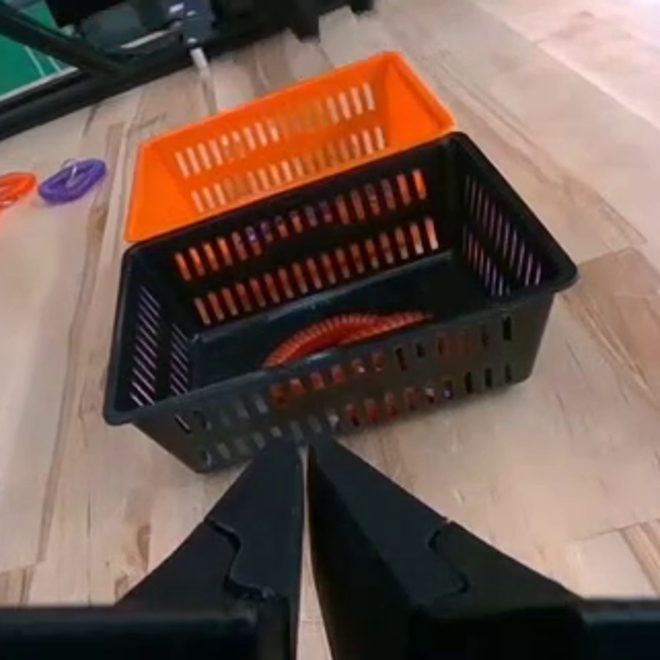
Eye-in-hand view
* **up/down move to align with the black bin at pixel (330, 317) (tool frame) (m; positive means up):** -0.036
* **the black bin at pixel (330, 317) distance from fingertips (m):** 0.197
